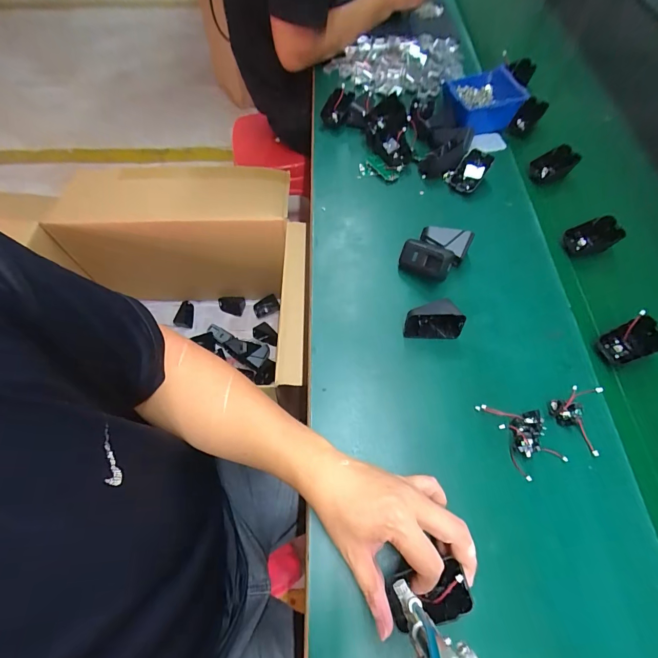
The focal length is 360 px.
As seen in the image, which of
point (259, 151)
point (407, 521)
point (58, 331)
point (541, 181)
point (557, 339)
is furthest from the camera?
point (259, 151)

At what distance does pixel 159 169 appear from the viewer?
0.83 meters

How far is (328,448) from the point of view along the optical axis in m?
0.37

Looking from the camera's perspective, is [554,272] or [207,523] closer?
[207,523]

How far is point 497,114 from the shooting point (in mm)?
597

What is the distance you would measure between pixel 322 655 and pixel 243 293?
746mm

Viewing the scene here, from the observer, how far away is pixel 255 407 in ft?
1.22

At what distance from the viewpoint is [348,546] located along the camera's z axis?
32.2 centimetres

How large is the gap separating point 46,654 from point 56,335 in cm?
18.2

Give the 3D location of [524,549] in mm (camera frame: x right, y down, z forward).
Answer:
(195, 220, 359)

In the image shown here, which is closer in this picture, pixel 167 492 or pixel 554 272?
pixel 167 492

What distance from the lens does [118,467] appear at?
10.66 inches

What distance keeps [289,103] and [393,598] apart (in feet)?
2.94

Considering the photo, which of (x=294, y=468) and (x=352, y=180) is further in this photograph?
(x=352, y=180)

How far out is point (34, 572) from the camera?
0.650 ft

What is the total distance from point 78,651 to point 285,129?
3.324 ft

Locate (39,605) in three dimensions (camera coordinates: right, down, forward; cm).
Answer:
(-15.7, 15.0, 19.5)

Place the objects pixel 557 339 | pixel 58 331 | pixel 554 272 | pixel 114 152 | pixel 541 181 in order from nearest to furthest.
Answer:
pixel 58 331 → pixel 557 339 → pixel 554 272 → pixel 541 181 → pixel 114 152

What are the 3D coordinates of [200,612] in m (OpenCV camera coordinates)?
(-0.126, 0.277, 0.353)

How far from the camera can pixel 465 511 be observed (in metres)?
0.37

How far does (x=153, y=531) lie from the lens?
29.2 centimetres

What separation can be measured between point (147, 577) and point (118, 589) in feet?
0.10
